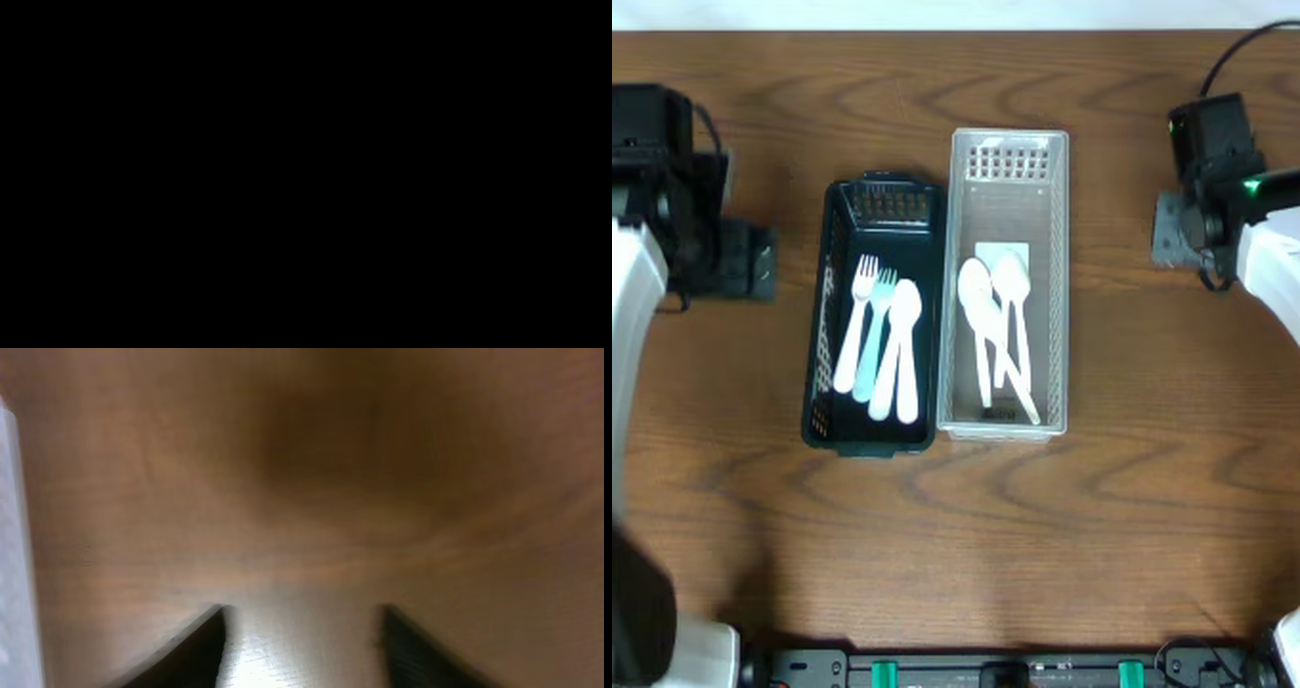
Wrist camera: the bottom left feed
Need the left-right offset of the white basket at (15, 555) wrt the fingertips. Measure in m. Left 0.163 m.
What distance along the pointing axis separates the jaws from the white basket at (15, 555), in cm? 7.5 cm.
